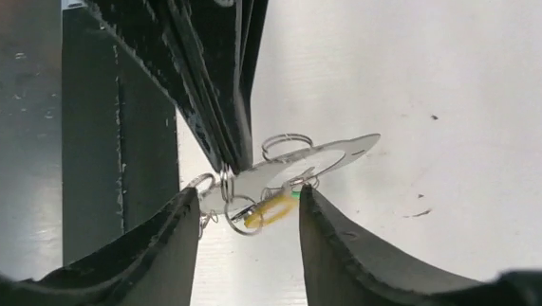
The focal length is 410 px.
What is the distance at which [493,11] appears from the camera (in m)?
0.406

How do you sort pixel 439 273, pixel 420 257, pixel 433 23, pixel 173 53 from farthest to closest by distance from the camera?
pixel 433 23 > pixel 420 257 > pixel 173 53 > pixel 439 273

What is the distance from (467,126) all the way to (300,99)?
16.0 centimetres

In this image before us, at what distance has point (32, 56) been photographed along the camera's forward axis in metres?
0.440

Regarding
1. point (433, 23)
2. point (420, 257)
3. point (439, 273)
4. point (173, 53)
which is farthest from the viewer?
point (433, 23)

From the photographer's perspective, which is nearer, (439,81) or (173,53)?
(173,53)

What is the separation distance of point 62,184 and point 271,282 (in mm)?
238

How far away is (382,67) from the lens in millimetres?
407

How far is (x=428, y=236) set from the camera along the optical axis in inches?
15.10

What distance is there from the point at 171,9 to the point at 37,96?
0.392 m

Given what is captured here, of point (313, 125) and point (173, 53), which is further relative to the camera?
point (313, 125)

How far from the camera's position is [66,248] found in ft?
1.343

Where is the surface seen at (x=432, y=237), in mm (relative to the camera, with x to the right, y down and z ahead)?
(148, 77, 383)

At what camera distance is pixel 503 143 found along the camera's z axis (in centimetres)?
38.9

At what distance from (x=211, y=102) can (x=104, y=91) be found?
13.04 inches

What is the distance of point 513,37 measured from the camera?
40.1cm

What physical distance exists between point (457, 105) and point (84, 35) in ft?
1.292

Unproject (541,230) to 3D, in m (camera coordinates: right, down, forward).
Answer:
(0.242, 0.070, 0.377)

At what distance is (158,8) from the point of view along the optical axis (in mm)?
113

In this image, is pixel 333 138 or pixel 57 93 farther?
pixel 57 93

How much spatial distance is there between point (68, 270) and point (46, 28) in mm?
455

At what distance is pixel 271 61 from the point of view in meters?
0.417

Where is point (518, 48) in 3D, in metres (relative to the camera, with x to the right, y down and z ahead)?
(0.237, -0.100, 0.400)
